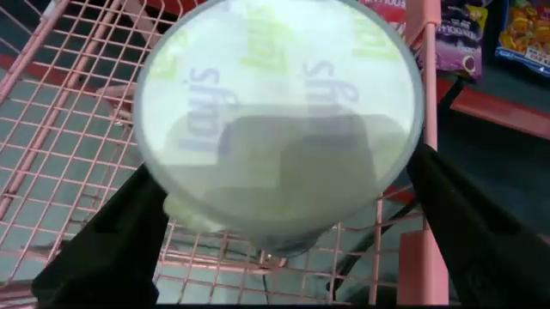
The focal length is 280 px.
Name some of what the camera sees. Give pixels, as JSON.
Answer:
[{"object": "lid", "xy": [275, 112]}]

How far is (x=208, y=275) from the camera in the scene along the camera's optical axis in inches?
31.54

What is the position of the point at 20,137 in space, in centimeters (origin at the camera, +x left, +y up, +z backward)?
(79.8, 7.1, -86.5)

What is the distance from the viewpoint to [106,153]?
0.89m

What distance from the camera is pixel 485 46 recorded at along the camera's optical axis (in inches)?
19.42

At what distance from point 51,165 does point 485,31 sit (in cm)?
115.4

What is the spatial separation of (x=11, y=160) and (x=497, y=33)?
1.27 metres

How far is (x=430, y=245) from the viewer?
0.15m

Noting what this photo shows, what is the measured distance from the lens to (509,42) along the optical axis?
46.7 centimetres

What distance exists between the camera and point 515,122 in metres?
0.49

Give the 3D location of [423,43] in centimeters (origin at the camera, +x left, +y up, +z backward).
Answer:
(-10.7, 8.5, -20.4)

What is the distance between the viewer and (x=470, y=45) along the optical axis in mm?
472

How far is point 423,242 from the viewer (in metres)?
0.15

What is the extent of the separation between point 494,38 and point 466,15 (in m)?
0.06
